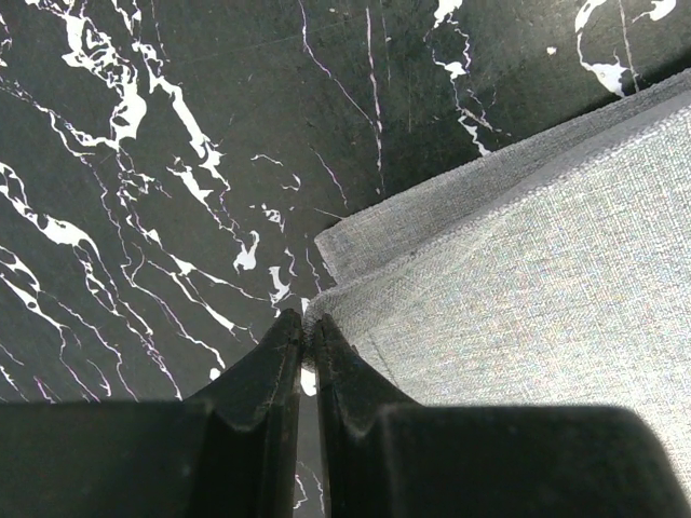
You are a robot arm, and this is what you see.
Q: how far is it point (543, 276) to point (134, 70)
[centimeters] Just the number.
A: 17.6
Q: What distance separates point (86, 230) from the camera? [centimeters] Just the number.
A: 22.3
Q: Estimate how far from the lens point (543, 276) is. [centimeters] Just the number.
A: 17.4
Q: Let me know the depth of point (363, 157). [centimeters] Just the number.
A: 17.4
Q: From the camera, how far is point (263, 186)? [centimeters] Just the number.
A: 18.9
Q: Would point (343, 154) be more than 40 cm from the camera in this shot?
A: No.
